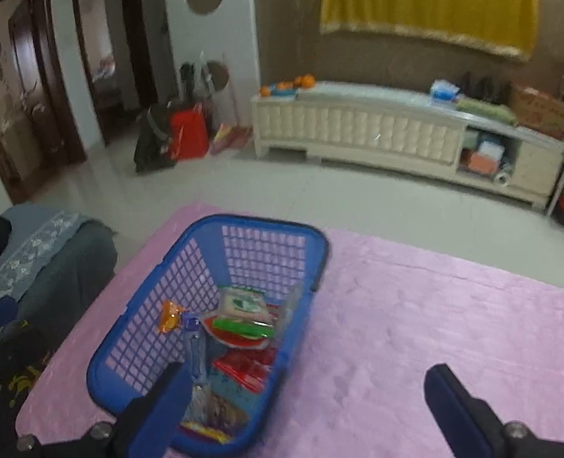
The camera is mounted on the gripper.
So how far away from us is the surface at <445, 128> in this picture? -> 127.4 centimeters.
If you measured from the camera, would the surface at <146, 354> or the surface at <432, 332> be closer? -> The surface at <146, 354>.
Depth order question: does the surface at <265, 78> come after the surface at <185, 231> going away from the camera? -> Yes.
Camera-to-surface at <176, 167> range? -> 185.6 centimeters.
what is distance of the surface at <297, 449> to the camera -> 25.4 centimeters.
